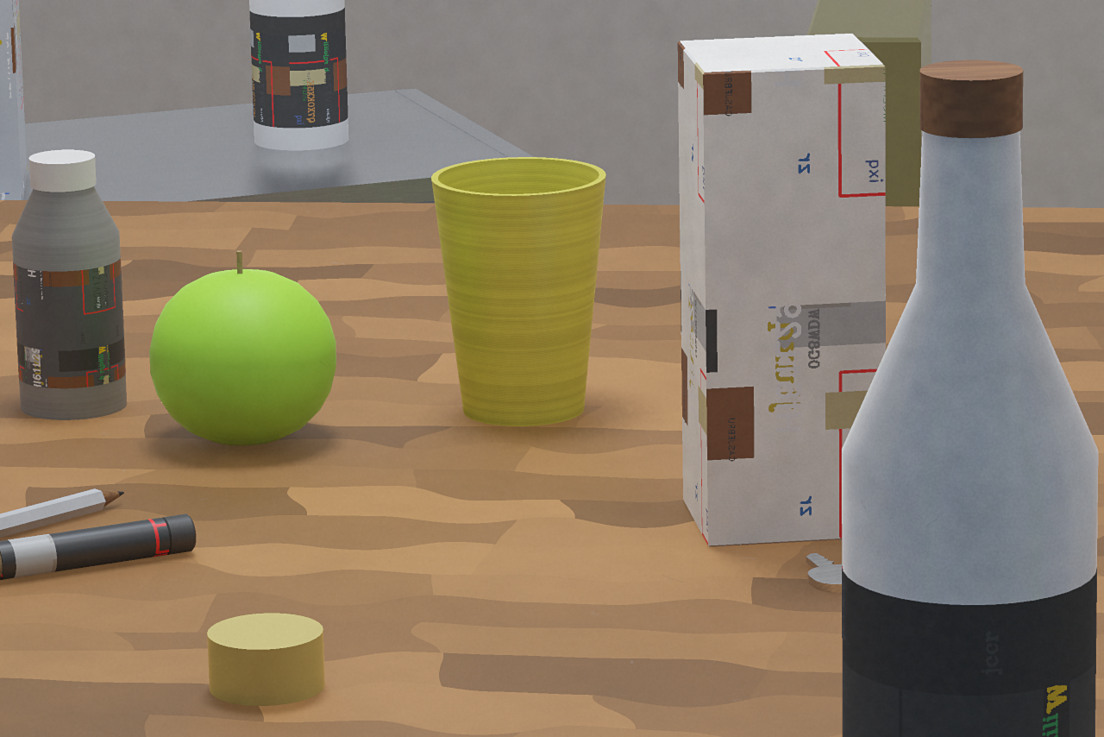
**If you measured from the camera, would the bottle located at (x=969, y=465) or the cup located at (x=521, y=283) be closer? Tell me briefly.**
Looks like the bottle.

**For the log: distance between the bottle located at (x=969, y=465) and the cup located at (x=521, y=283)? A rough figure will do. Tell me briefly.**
Somewhere around 0.7 meters.

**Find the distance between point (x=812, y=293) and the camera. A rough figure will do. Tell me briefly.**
Close to 1.9 meters.

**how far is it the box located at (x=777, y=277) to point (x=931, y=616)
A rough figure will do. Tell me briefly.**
approx 0.5 meters

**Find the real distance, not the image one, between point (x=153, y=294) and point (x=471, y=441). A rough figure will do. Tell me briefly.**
It's about 0.3 meters.

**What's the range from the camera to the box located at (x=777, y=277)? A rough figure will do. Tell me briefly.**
It's 1.9 meters away.

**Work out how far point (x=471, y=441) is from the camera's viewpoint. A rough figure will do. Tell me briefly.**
Point (x=471, y=441) sits about 2.1 meters away.

